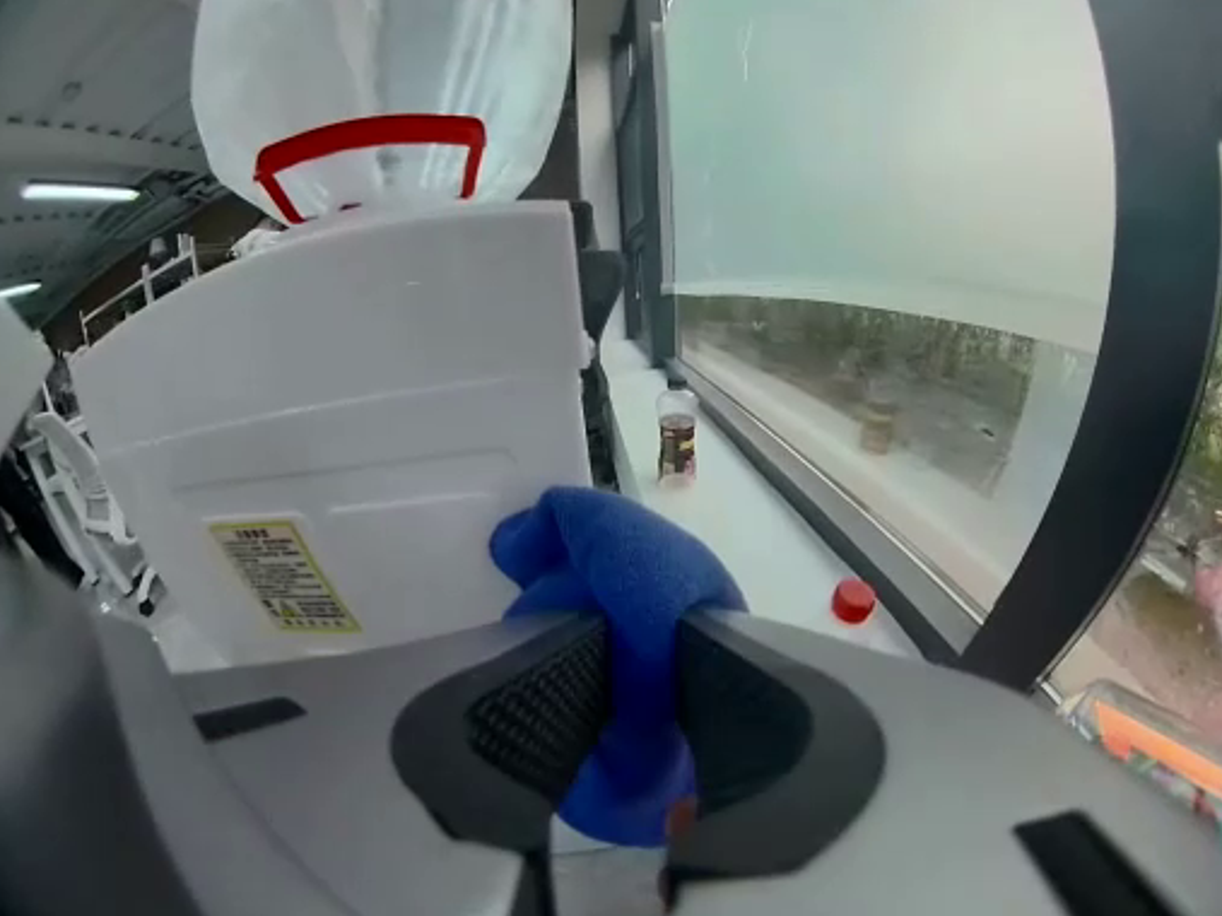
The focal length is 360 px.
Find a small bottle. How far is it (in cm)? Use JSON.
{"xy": [678, 432], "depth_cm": 77.4}
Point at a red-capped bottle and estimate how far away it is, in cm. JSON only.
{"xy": [852, 601], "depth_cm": 23.9}
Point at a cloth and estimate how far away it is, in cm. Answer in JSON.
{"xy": [608, 582], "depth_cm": 9.7}
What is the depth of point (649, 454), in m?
0.953
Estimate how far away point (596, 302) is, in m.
1.081
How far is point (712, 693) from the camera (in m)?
0.080
